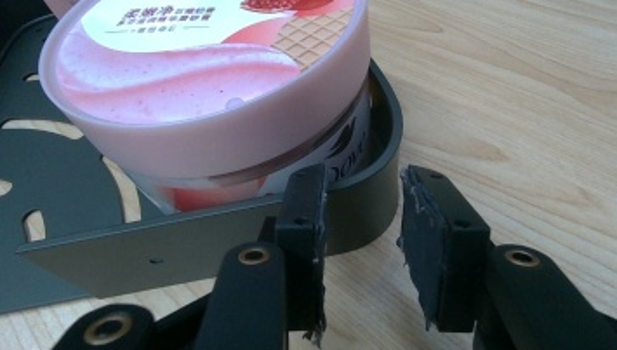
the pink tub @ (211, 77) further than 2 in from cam yes
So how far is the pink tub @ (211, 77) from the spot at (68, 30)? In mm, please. My estimate is 61 mm.
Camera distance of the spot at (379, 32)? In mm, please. Approximately 215 mm.
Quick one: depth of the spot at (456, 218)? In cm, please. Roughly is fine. The camera is 7 cm from the spot at (456, 218).
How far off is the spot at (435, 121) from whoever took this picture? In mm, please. 169 mm from the camera.
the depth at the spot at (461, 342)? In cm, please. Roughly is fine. 11 cm.
